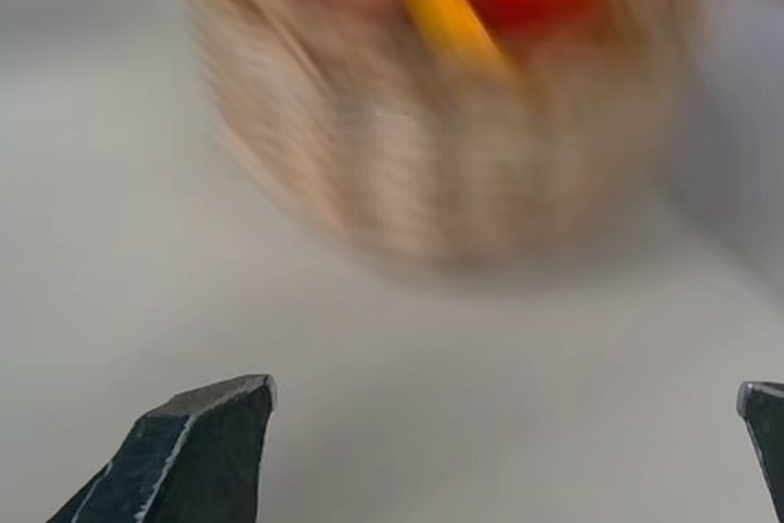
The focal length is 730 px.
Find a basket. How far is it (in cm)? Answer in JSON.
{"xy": [426, 160], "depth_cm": 23.1}
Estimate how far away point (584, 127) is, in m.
0.23
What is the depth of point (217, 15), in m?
0.23
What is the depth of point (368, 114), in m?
0.22
